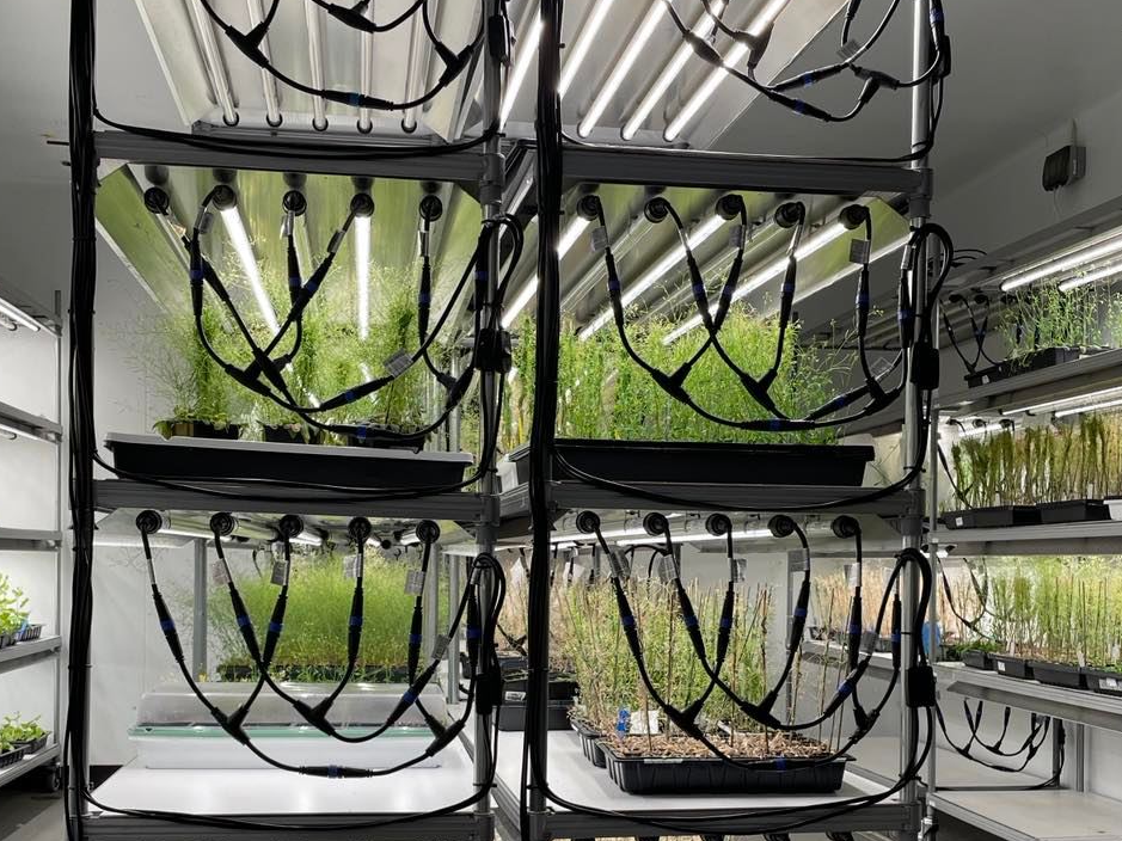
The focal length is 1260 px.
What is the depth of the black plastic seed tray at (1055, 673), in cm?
457.6
